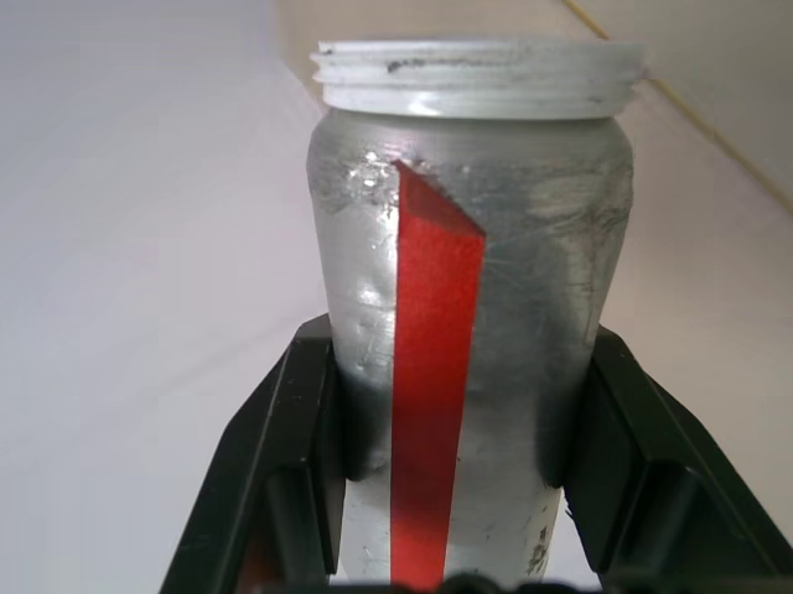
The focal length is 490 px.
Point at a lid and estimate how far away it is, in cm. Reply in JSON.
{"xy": [511, 77], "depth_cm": 5.4}
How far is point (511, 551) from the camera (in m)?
0.084
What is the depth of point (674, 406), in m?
0.068
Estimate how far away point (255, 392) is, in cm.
7.0
